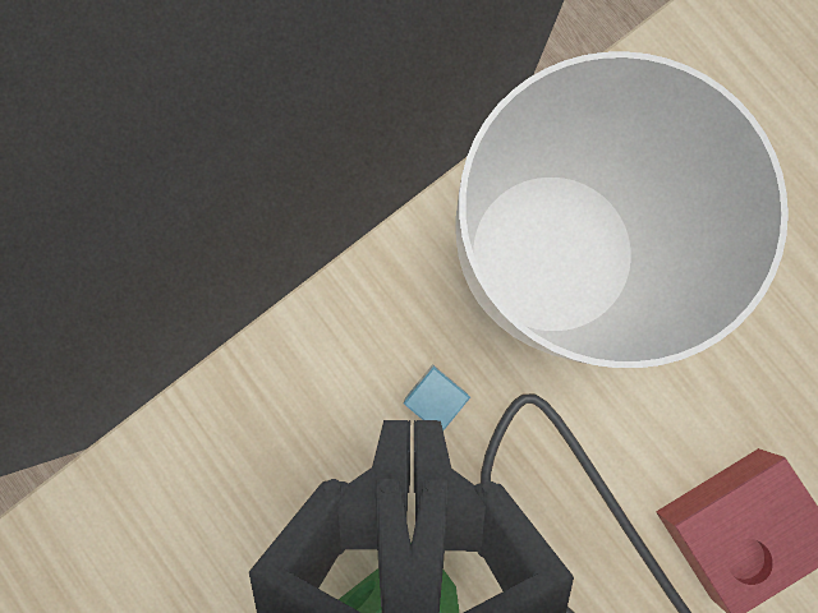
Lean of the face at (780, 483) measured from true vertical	90 degrees
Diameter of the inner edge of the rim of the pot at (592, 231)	10.5 centimetres
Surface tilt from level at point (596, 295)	0 degrees
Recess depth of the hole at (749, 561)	0.5 centimetres
